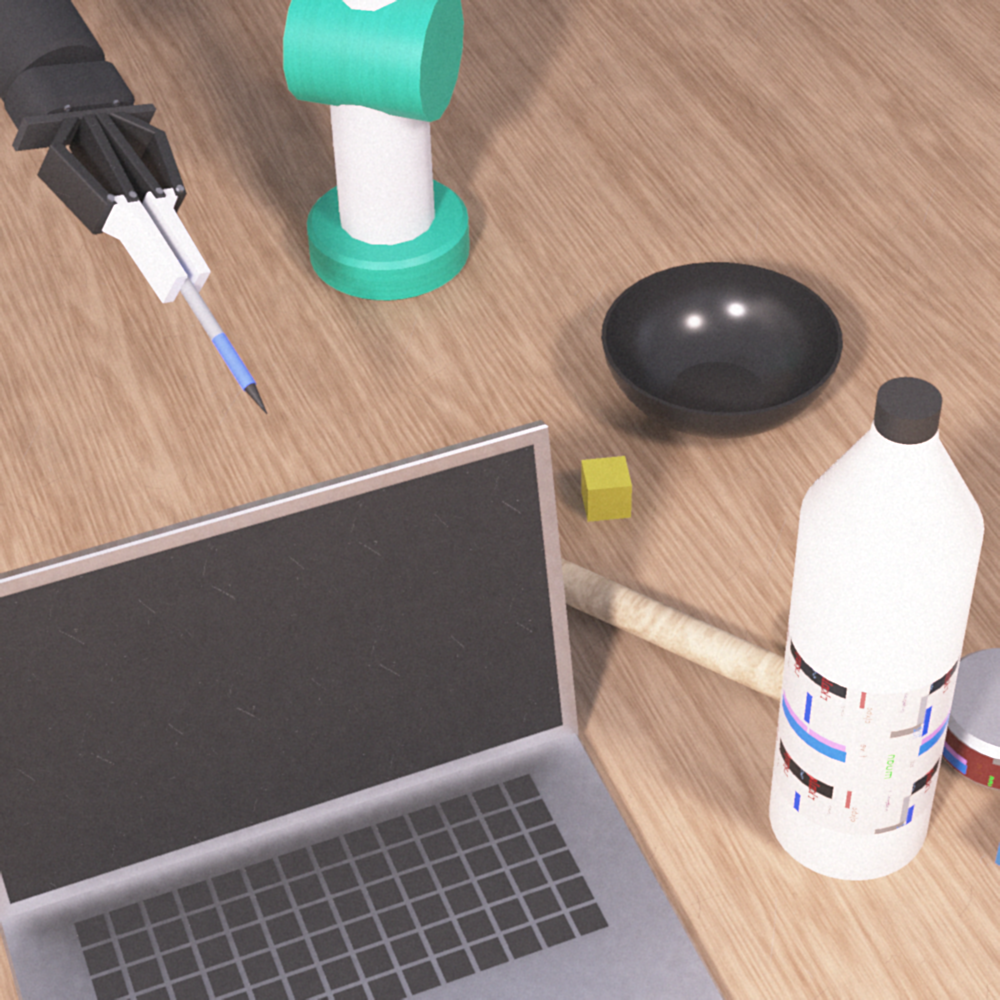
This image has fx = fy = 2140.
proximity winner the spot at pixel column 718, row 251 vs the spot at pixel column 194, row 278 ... The spot at pixel column 194, row 278
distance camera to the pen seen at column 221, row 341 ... 1.2 m
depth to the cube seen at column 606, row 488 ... 1.4 m
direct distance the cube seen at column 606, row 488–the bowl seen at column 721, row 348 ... 0.2 m
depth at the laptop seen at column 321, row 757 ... 1.2 m
